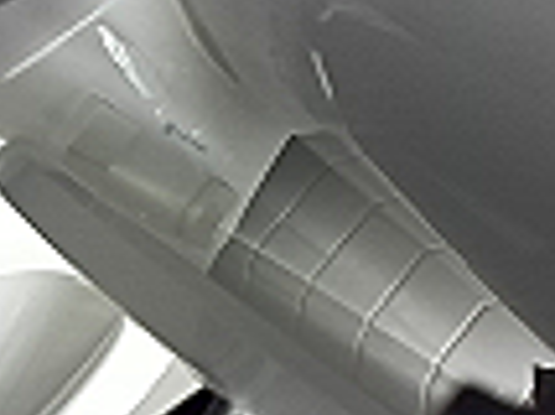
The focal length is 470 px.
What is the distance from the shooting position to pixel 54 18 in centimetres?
25.1

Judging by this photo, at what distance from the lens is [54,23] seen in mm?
251

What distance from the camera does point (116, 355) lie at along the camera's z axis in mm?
451

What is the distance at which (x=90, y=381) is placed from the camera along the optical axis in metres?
0.441

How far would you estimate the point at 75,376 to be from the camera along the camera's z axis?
0.461 meters

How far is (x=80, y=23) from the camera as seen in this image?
0.832 feet

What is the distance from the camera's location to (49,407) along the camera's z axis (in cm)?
45.9
